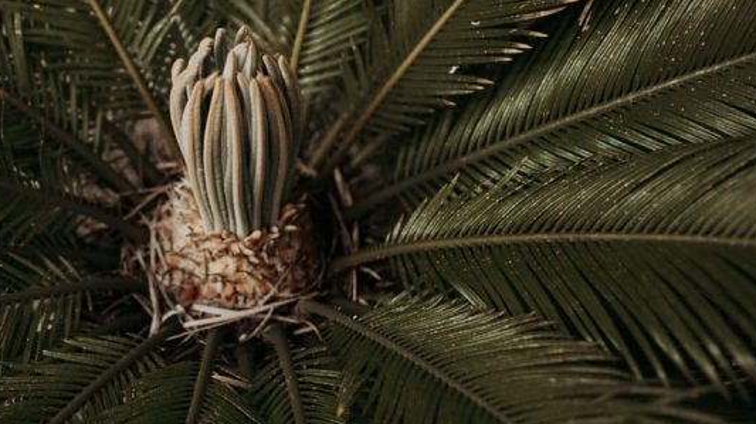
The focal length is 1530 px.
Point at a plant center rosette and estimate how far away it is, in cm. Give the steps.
Position in the image: (234, 187)
Endpoints: (229, 321), (243, 29)
Span in pixels = √((243 - 229)² + (321 - 29)²) = 292 px
Actual span ≈ 26.7 cm
Depth = focal length × actual span / span in pixels = 1530 × 26.7 / 292 = 139.9 cm
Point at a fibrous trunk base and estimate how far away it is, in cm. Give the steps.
Position in the image: (230, 258)
Endpoints: (152, 250), (321, 267)
Span in pixels = √((321 - 152)² + (267 - 250)²) = 170 px
Actual span ≈ 16.2 cm
Depth = focal length × actual span / span in pixels = 1530 × 16.2 / 170 = 145.8 cm
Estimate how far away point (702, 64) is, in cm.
133.2
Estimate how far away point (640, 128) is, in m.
1.348
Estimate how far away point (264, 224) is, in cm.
143.7
